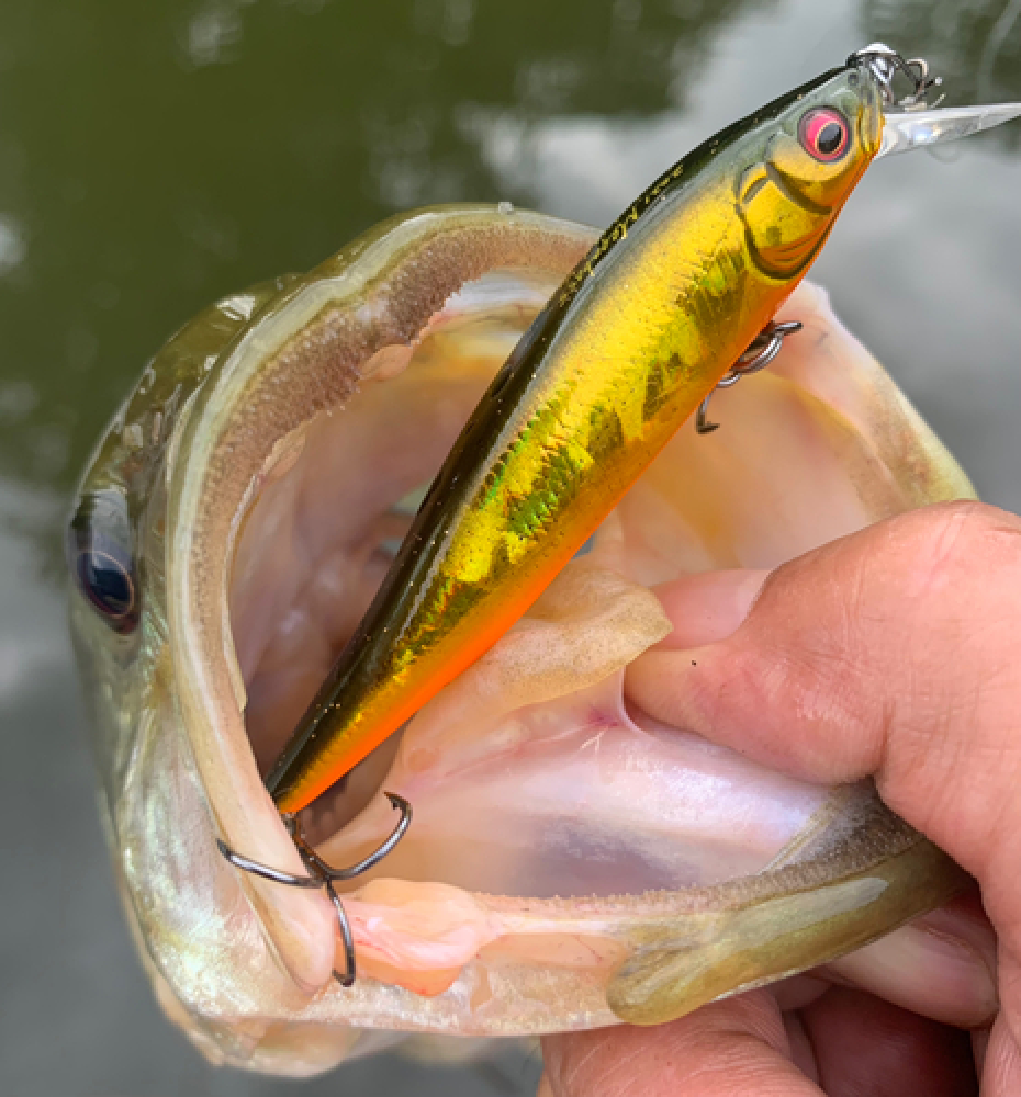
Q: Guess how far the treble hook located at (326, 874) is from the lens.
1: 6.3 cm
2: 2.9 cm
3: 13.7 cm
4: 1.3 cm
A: 3
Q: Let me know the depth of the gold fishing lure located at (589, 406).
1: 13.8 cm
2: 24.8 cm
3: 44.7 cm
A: 1
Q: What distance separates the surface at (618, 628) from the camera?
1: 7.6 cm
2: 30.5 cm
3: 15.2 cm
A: 3
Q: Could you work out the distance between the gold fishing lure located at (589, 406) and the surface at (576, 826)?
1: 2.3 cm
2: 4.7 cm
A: 2
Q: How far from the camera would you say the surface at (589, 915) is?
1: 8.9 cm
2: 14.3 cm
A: 2
